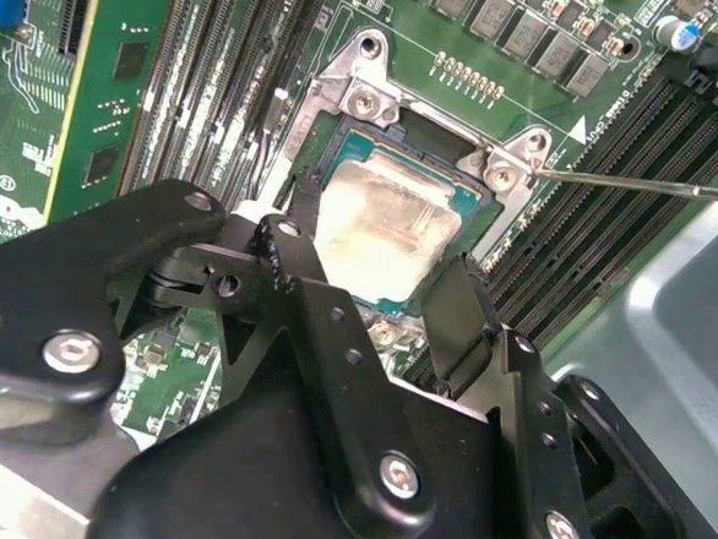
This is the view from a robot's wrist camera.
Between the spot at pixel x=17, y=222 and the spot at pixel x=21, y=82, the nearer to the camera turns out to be the spot at pixel x=21, y=82.
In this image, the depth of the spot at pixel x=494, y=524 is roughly 2.8 inches.
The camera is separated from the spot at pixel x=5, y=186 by 5.9 inches.
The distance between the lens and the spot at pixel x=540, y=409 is 3.7 inches.
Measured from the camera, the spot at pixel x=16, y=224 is 6.2 inches away.
